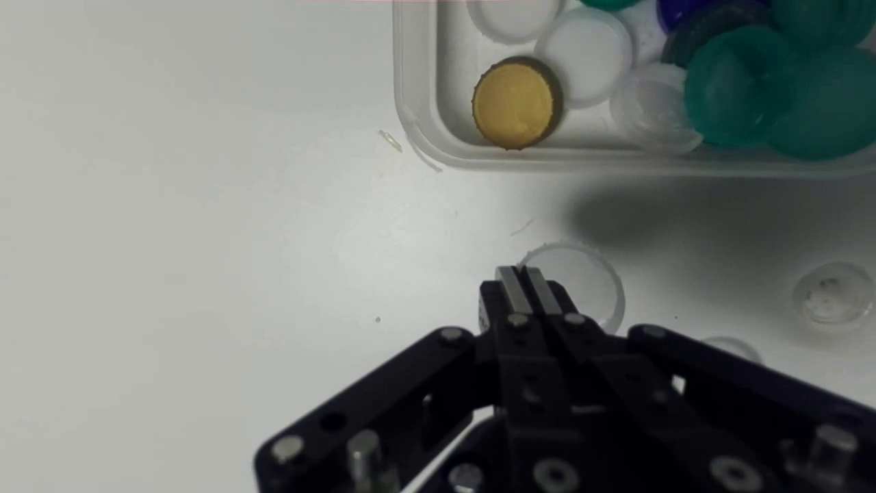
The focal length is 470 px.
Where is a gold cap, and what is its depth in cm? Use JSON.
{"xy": [512, 104], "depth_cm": 20.2}
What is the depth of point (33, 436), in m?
0.351
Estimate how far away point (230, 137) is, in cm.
25.6
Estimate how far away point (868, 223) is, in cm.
19.9
